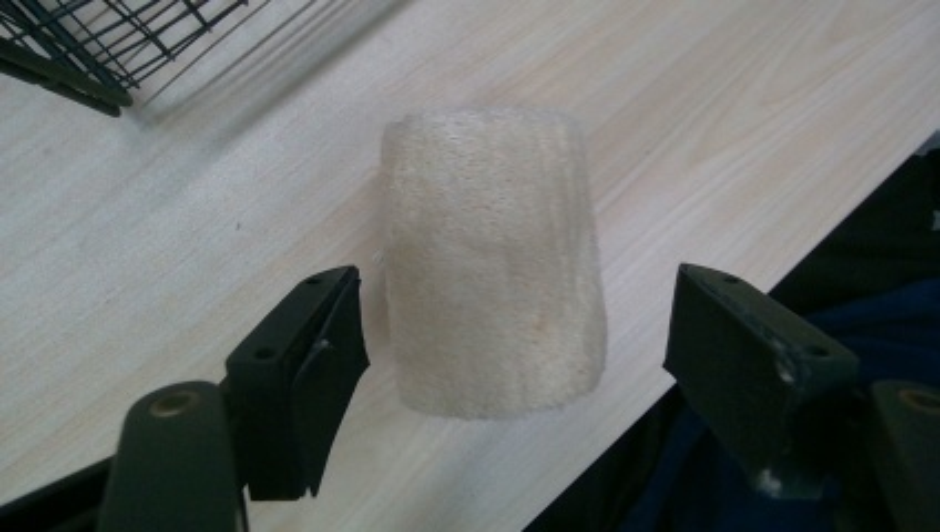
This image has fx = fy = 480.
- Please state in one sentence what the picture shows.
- The picture shows a beige, rough-textured loofah sponge lying on a pale wood-grain surface between the two dark jaws of a gripper.
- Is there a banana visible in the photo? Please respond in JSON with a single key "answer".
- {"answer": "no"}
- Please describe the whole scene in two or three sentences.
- A beige, fibrous sponge rests on a light wood-grain tabletop, with a dark gripper jaw on either side of it. Part of a dark wire mesh object appears in the upper left corner. Beyond the edge of the table on the right, dark and blue areas resembling fabric can be seen.
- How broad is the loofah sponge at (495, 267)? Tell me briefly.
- Maybe 57 mm.
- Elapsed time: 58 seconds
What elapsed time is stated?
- 58 seconds
